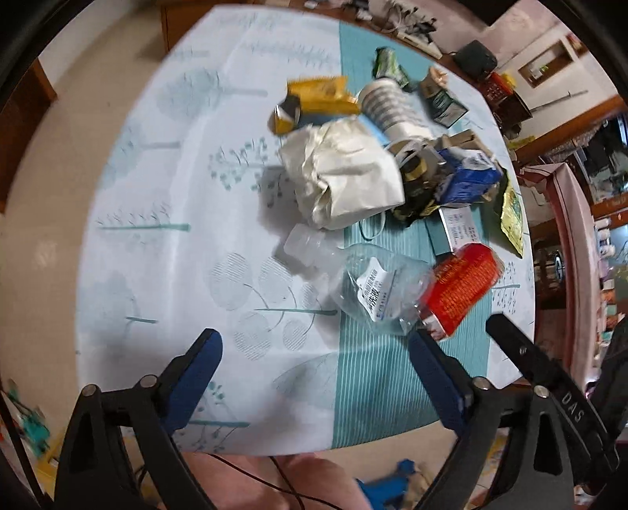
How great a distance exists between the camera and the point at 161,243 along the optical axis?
171 millimetres

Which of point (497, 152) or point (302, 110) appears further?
point (497, 152)

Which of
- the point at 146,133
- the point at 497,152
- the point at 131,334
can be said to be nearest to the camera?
the point at 131,334

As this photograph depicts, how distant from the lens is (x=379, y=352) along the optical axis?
8.29 inches

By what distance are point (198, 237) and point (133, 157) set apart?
11.5 cm

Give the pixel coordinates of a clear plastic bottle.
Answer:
(364, 283)

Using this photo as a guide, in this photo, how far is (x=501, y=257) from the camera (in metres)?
0.290

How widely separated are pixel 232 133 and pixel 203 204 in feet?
0.258

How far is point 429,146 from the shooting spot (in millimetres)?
188

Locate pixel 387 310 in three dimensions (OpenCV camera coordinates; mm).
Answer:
(55, 33, 170)

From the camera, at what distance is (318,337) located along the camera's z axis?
197 mm

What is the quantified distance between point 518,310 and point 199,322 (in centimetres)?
45.3

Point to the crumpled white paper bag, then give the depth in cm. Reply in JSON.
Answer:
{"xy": [345, 177], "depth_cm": 15.9}

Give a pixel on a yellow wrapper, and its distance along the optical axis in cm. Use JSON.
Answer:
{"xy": [314, 98], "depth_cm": 18.6}

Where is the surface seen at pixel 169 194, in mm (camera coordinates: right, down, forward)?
(-125, -62, 177)

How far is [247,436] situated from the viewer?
16.6 centimetres

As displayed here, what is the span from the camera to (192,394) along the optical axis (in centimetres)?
7.7

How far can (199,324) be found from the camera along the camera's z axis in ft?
0.564

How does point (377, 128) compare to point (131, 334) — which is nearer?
point (131, 334)

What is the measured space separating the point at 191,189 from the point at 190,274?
7.4 centimetres

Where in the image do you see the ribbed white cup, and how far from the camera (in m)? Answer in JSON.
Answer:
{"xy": [386, 104], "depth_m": 0.199}
